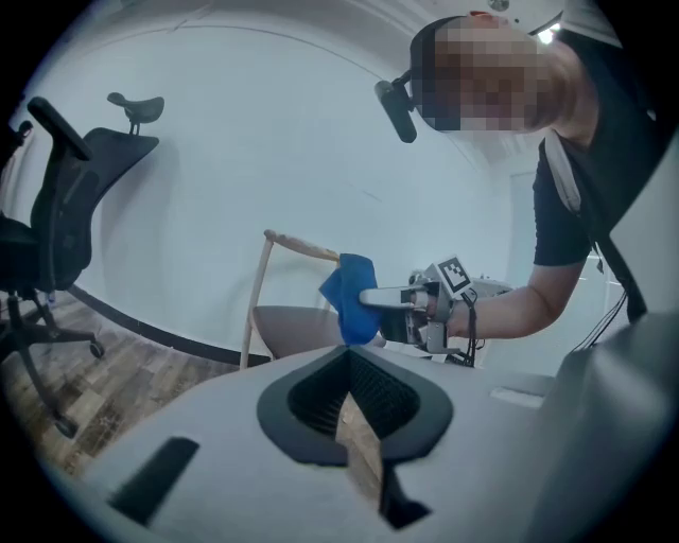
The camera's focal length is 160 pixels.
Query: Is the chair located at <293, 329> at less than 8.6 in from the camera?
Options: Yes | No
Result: No
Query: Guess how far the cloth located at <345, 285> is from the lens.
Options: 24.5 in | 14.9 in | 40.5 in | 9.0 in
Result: 9.0 in
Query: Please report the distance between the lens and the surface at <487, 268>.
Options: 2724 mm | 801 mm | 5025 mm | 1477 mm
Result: 1477 mm
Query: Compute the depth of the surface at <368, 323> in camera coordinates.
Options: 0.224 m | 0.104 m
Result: 0.224 m
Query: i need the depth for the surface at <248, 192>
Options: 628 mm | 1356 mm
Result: 628 mm
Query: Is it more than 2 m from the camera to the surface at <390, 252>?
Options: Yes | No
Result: No
